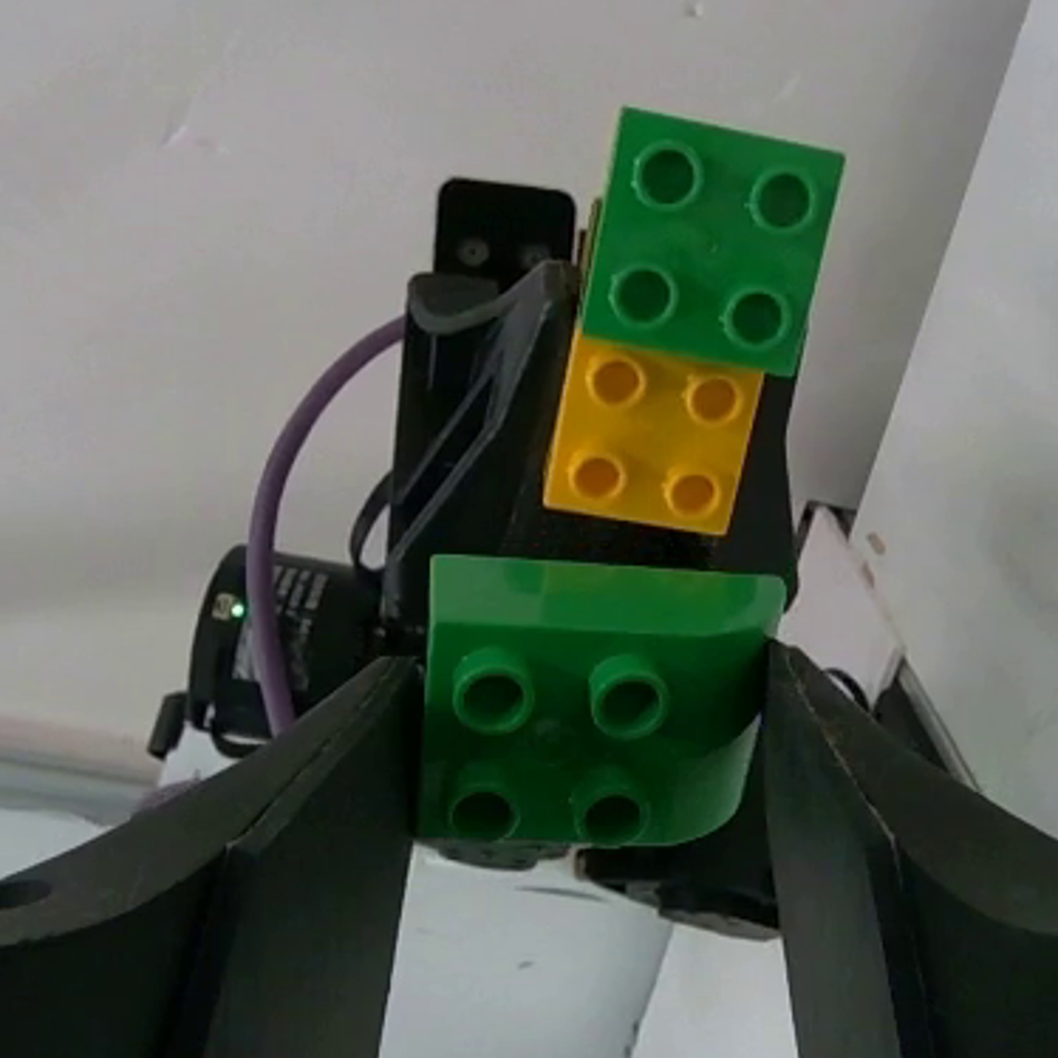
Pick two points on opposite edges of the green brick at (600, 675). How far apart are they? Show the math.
True size ~ 3.4 cm
Opposite edges: (590, 845), (608, 566)
Size in pixels = sqrt((608 - 590)**2 + (845 - 566)**2) = 280 px
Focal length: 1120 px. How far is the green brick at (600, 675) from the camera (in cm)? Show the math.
Depth = focal length * true size / size in pixels = 1120 * 3.4 / 280 = 13.6 cm
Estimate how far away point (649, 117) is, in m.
0.147
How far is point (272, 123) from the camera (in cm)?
63.2
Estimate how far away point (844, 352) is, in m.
0.722
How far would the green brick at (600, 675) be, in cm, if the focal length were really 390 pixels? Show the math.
Depth = focal length * true size / size in pixels = 390 * 3.4 / 280 = 4.7 cm
